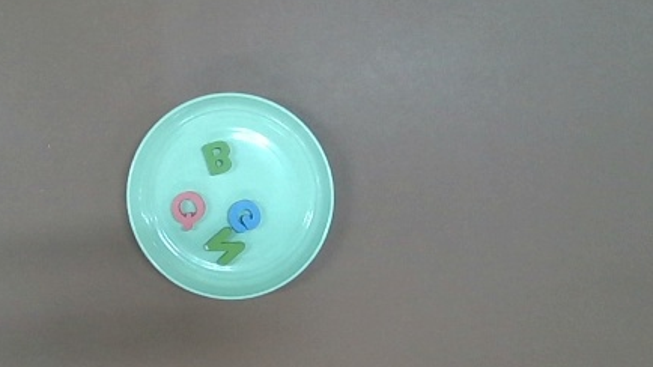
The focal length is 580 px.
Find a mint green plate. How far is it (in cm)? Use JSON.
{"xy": [227, 149], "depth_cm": 57.1}
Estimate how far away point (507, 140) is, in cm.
56.9
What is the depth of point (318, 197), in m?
0.57
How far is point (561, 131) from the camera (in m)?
0.57
